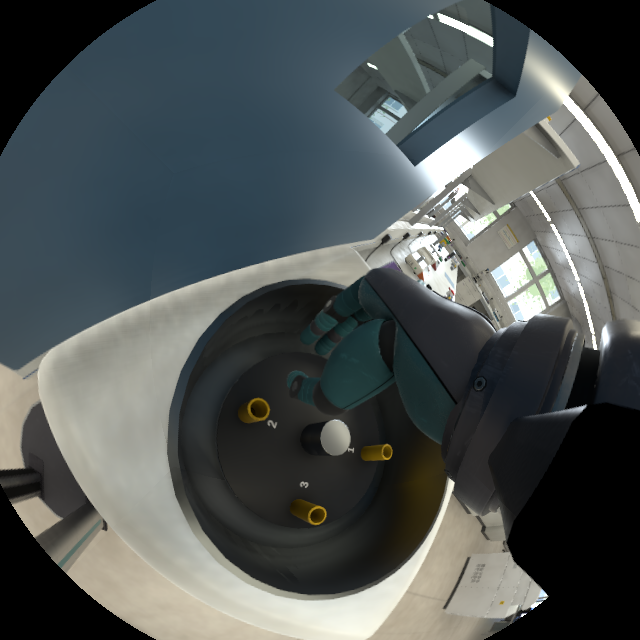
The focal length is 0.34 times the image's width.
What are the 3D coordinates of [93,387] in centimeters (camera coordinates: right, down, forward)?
(-13.5, 4.0, 7.3)

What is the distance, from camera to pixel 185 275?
0.100 m

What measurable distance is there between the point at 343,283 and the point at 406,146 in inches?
6.82

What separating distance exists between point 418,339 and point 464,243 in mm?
5917

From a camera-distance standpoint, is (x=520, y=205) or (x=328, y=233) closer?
(x=328, y=233)

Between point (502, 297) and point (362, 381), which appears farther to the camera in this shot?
point (502, 297)

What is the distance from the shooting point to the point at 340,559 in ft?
0.449

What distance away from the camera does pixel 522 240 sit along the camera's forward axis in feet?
10.664

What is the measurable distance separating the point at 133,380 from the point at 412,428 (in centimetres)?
36.8

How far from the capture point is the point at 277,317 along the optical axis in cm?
27.6

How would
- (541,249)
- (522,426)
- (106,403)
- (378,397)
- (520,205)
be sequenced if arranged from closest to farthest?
(522,426) → (106,403) → (378,397) → (520,205) → (541,249)

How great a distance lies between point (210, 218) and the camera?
0.246 feet

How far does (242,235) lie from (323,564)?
315 mm

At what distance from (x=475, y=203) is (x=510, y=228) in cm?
399.5

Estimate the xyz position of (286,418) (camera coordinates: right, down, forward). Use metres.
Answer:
(-0.041, 0.122, 0.247)

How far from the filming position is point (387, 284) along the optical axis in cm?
10.0

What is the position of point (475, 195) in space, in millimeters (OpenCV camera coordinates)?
(1068, -855, 1043)

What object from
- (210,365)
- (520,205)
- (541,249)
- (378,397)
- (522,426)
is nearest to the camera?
(522,426)

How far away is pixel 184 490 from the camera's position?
8.0cm

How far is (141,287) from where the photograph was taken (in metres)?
0.079

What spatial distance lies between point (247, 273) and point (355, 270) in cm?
16.2

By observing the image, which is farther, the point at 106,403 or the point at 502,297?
the point at 502,297

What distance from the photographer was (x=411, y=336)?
67 mm
